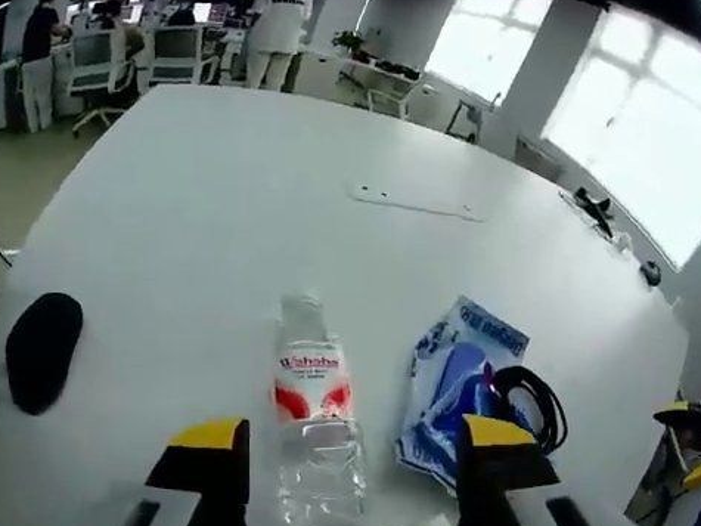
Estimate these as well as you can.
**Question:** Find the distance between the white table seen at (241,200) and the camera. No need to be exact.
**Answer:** 37 centimeters.

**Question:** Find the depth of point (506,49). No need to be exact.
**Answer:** 263 centimeters.

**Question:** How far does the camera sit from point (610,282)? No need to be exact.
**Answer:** 68 centimeters.

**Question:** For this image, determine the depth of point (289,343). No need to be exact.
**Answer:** 19 centimeters.

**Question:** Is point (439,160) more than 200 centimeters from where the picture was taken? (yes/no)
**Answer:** No.

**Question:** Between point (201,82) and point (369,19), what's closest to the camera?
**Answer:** Point (201,82).

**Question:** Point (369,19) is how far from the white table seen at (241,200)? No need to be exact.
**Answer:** 642 centimeters.

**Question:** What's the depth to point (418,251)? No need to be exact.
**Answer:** 41 centimeters.

